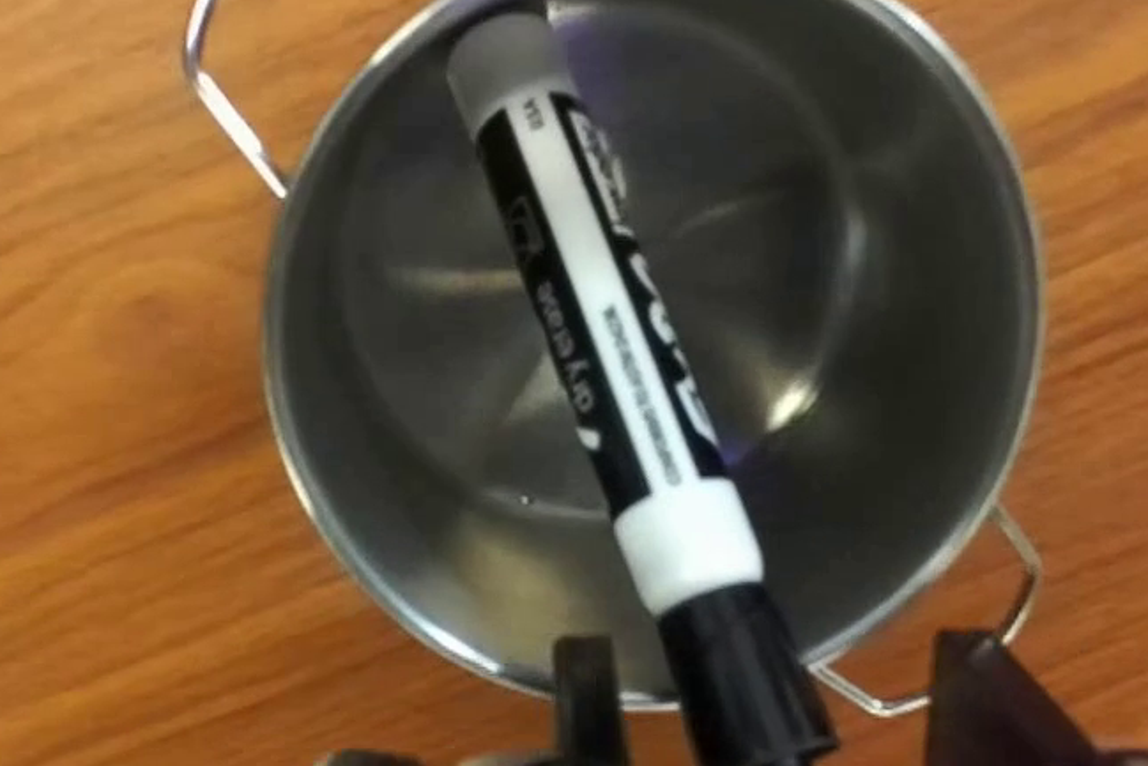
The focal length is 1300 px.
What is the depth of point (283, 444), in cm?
15.6
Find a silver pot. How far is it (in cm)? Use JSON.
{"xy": [940, 246], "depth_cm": 18.2}
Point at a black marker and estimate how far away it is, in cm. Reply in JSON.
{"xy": [605, 310], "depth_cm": 17.0}
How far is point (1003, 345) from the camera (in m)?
0.16
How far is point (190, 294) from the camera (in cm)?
21.3
